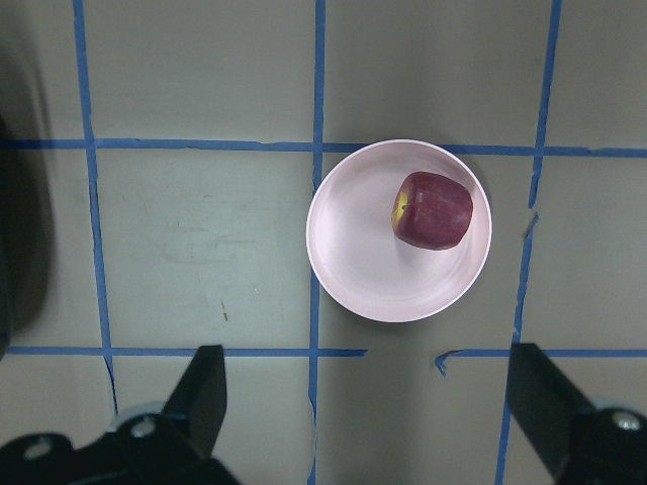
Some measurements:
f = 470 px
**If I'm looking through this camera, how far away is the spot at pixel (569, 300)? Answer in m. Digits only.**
0.552

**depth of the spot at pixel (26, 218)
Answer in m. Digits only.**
0.510

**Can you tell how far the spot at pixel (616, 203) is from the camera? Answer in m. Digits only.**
0.527

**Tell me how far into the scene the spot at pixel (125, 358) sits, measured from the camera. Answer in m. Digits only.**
0.550

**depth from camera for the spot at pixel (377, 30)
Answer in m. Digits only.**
0.479

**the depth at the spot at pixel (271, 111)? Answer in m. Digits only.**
0.493

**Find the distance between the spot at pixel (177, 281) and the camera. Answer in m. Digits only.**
0.531

